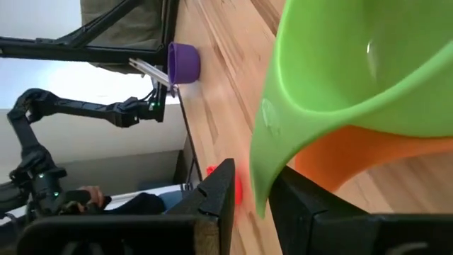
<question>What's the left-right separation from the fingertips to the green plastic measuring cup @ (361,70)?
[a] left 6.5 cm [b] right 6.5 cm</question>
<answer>b</answer>
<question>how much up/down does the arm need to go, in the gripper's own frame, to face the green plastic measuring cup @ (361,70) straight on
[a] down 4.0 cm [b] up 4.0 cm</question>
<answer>b</answer>
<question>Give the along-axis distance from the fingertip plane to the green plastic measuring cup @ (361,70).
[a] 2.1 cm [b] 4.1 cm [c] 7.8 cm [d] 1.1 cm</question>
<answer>b</answer>
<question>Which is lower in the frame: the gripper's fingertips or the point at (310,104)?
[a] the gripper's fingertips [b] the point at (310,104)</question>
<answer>a</answer>
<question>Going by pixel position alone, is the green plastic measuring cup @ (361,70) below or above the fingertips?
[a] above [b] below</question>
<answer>a</answer>
